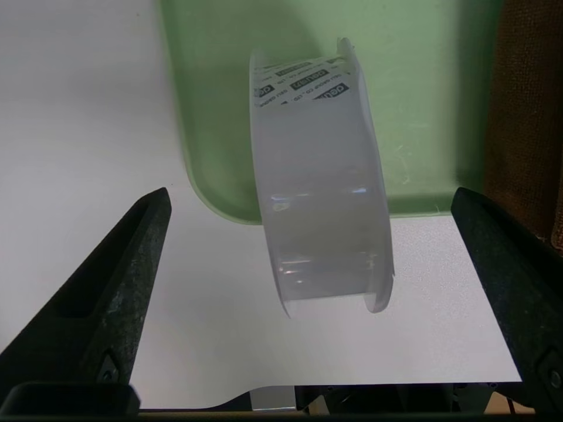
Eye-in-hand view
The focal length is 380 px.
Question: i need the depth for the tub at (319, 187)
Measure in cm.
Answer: 11 centimetres or so.

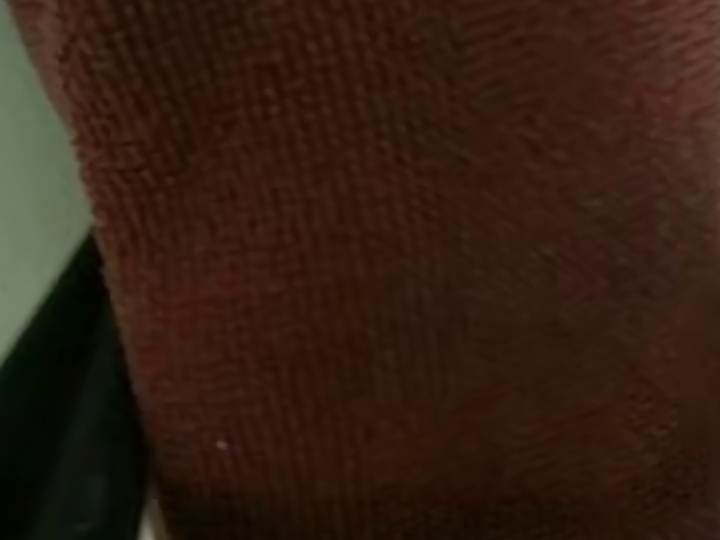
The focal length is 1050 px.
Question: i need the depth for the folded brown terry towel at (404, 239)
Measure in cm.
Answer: 9 centimetres or so.

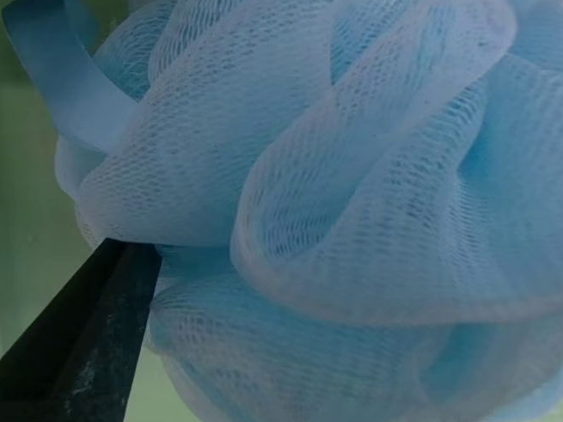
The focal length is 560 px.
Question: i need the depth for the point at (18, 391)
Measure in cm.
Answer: 8 centimetres or so.

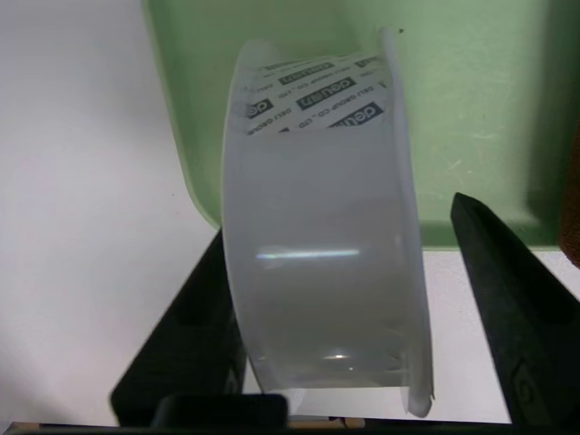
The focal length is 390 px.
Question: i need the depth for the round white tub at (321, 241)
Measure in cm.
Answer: 7 centimetres or so.

